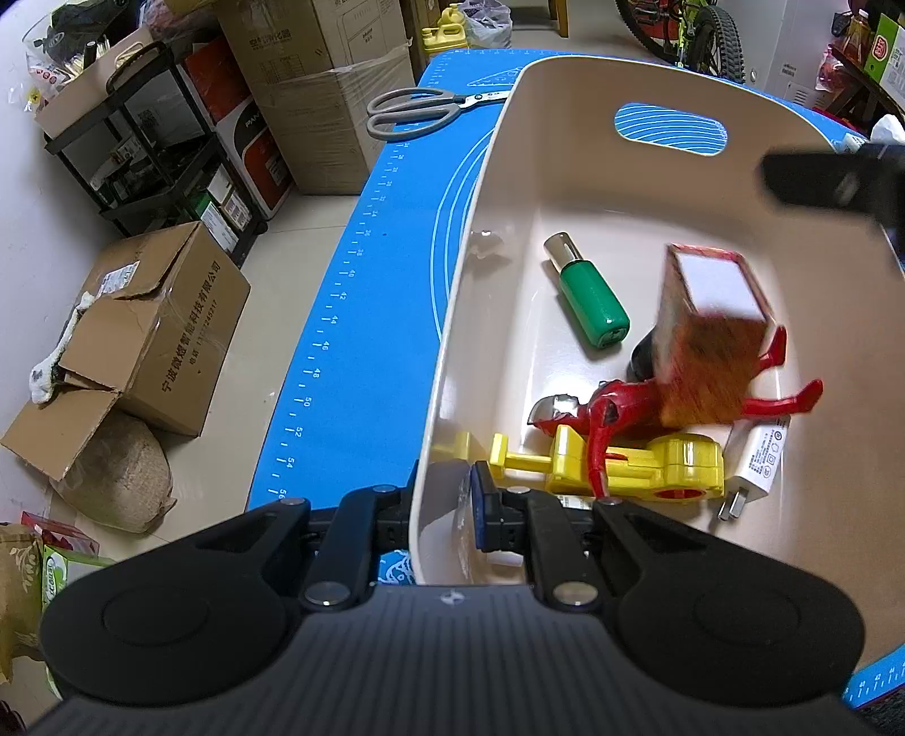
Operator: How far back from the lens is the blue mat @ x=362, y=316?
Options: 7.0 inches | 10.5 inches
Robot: 10.5 inches
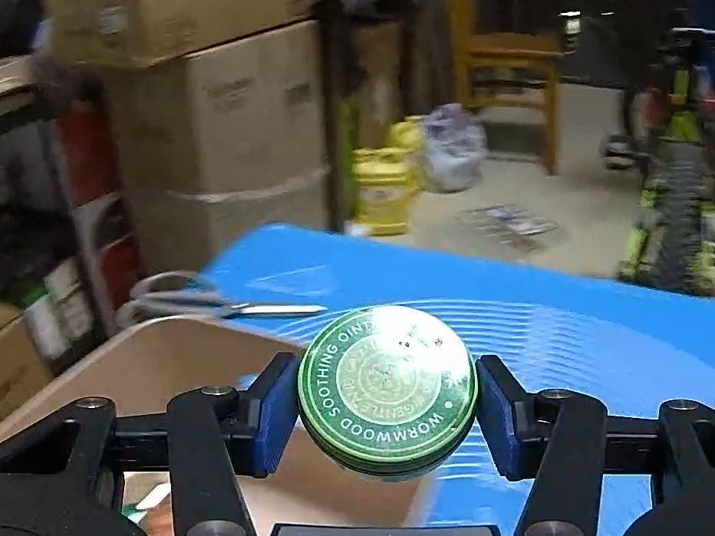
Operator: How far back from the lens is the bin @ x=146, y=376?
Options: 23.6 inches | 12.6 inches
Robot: 12.6 inches
